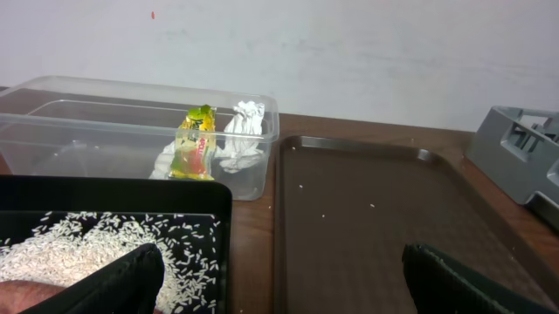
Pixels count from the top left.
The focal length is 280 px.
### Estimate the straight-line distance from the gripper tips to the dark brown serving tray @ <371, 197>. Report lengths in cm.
32.6cm.

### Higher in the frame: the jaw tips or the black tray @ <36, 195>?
The black tray @ <36, 195>.

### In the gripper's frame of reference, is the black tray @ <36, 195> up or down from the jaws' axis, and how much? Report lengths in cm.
Down 9.6cm.

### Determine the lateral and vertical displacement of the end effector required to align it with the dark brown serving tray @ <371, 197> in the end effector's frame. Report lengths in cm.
Right 12.5cm, down 15.2cm.

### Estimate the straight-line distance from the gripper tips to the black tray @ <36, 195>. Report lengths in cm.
33.2cm.

